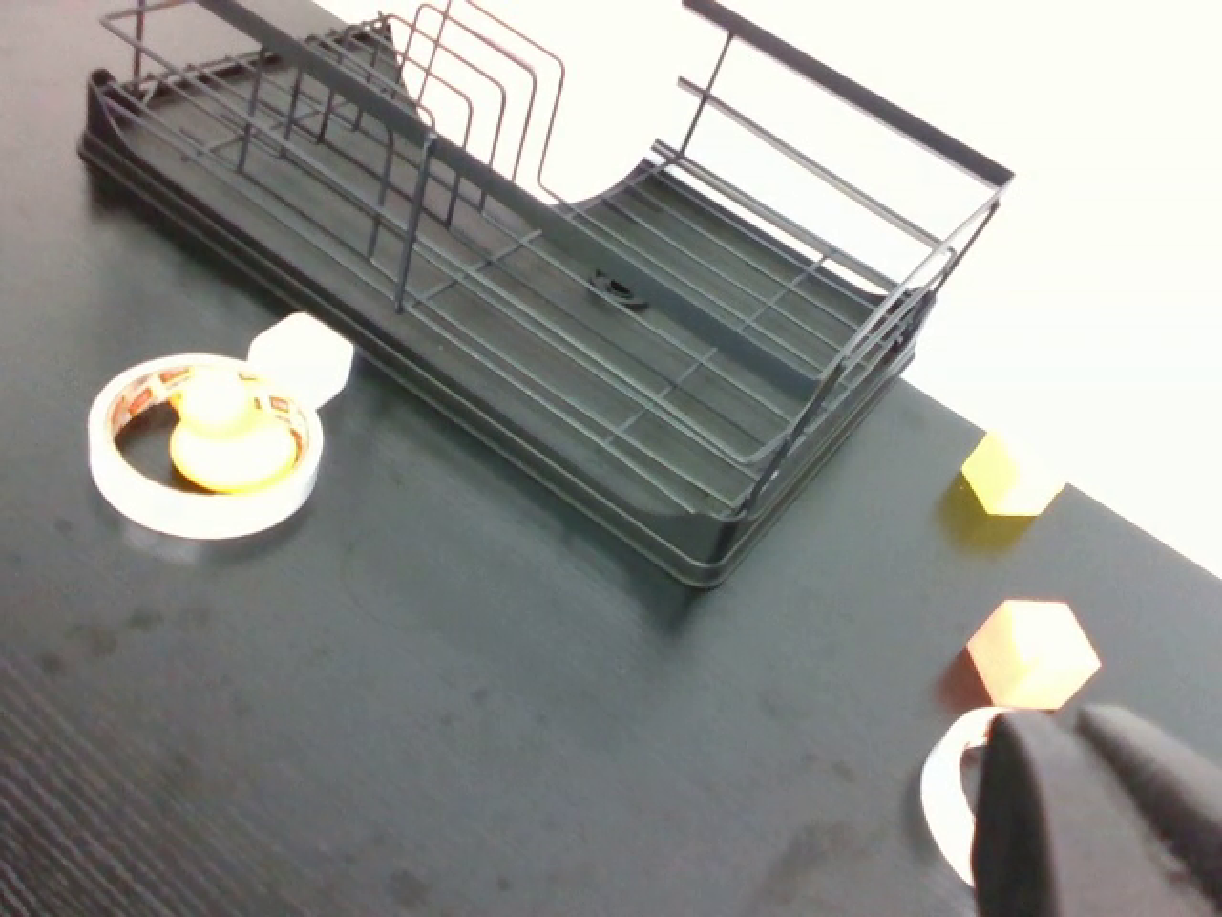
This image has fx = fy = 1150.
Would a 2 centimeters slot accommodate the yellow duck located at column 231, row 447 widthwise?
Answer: No.
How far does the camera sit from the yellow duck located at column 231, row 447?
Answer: Approx. 50.2 centimeters.
